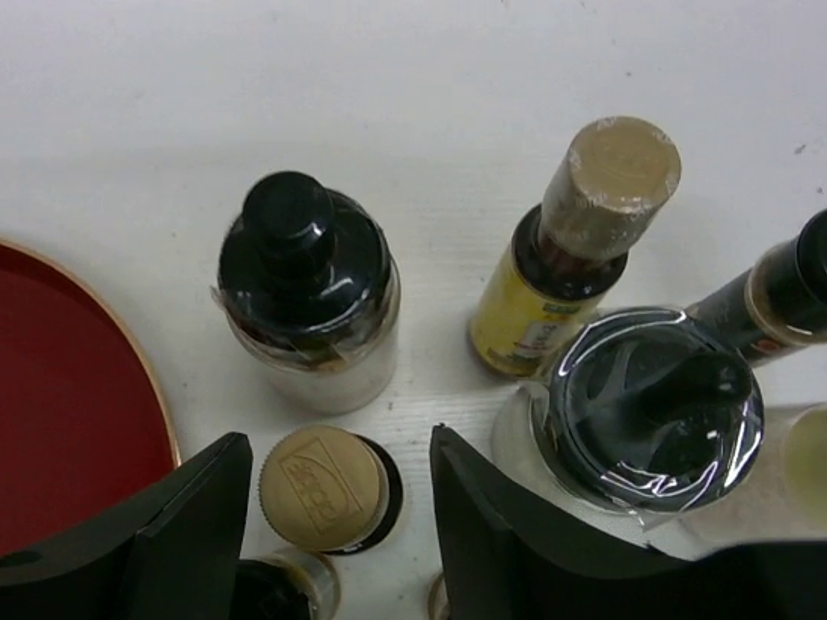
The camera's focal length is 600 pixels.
Q1. How far must the jaws travel forward to reach the level of the red tray at (21, 418)?
A1. 0.090 m

Q2. From the fingertips, how far forward (along the gripper axis) is the black-lidded jar at (776, 310)?
A2. 0.065 m

Q3. Which side of the fingers is the black-lidded jar at (776, 310) on, and how far over?
A3. 0.151 m right

Q4. How far should the hand move laterally to line up with the red tray at (21, 418)?
A4. 0.163 m left

